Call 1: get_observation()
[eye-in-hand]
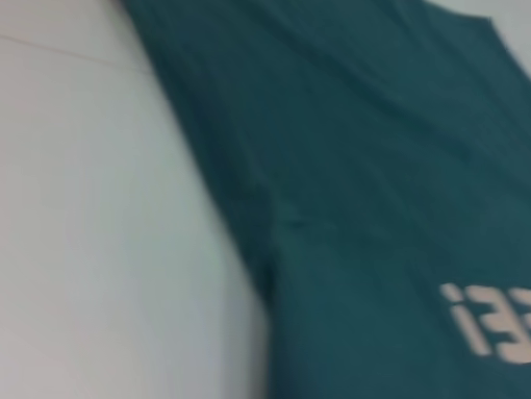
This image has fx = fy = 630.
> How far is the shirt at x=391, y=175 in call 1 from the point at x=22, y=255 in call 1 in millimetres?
277 mm
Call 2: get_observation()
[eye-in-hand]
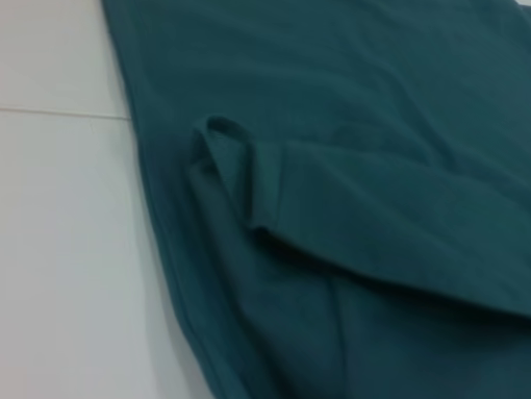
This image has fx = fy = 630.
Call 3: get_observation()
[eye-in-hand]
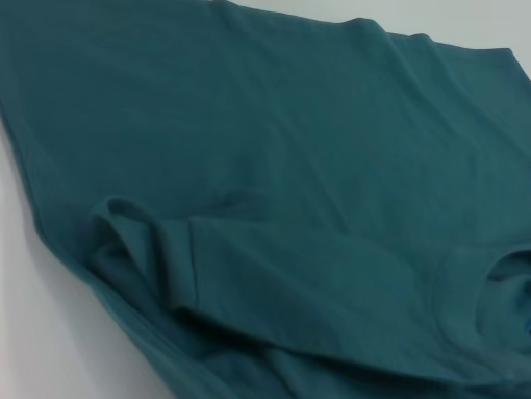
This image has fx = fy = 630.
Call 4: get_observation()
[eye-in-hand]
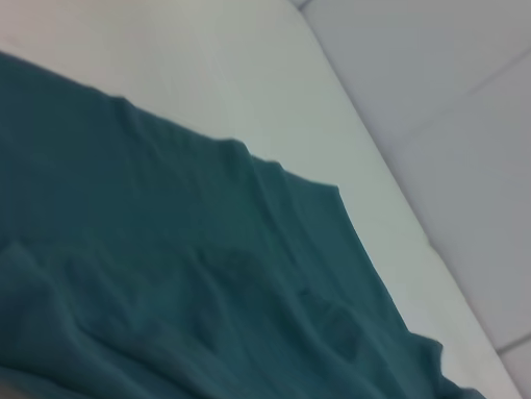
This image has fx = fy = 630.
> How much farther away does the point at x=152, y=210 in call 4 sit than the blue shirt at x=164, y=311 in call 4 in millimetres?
64 mm
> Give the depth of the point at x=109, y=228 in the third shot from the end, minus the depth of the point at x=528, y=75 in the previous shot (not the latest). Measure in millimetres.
-440 mm
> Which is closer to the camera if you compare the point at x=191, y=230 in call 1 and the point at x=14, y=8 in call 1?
The point at x=191, y=230 in call 1
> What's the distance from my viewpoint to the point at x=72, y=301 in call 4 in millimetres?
317 mm
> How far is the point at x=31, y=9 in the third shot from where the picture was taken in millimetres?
385 mm
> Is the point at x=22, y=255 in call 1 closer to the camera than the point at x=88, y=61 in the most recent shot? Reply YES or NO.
YES
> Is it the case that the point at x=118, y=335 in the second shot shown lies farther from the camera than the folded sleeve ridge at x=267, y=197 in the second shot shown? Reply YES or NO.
NO
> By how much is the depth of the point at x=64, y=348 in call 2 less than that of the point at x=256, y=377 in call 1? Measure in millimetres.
65 mm
